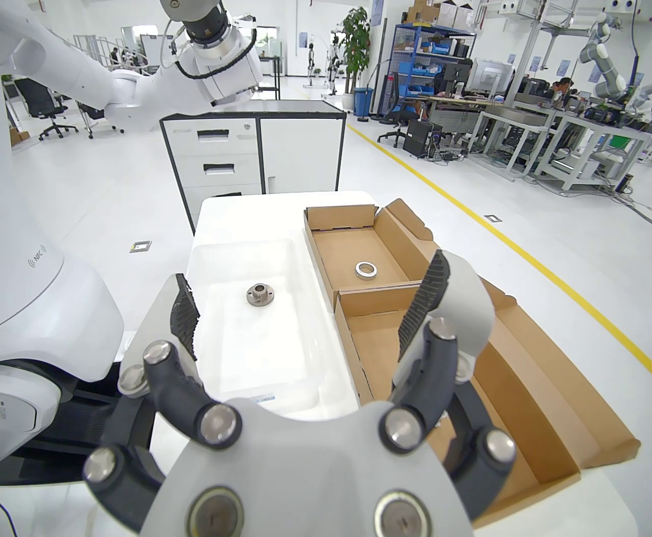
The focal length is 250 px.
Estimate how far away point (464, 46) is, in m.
4.522
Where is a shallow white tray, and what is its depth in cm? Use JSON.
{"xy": [224, 255], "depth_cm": 51.0}
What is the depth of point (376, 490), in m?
0.048
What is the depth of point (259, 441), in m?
0.057
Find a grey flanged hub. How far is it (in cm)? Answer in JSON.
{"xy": [261, 294], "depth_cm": 48.8}
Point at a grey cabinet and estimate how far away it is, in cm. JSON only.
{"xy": [254, 146], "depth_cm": 105.2}
